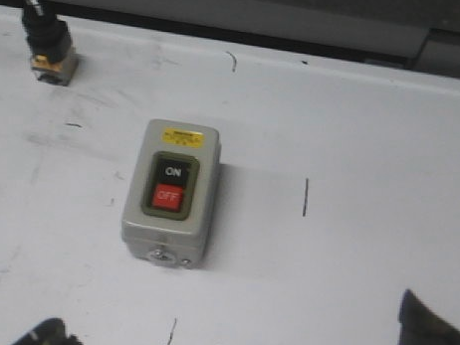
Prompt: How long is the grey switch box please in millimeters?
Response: 105 mm

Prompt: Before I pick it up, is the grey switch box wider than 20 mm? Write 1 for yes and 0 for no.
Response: 1

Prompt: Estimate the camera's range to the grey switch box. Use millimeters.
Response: 328 mm

